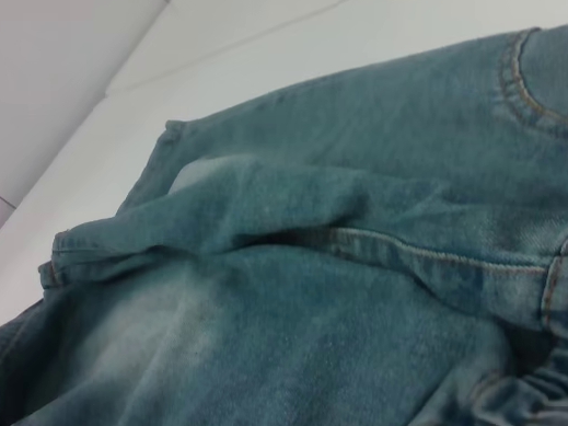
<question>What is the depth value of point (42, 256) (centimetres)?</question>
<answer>Around 68.7 centimetres.</answer>
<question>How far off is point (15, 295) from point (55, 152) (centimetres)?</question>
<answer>32.2 centimetres or so.</answer>
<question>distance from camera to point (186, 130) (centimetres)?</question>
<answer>About 61.2 centimetres from the camera.</answer>
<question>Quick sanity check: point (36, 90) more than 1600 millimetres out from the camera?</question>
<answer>no</answer>
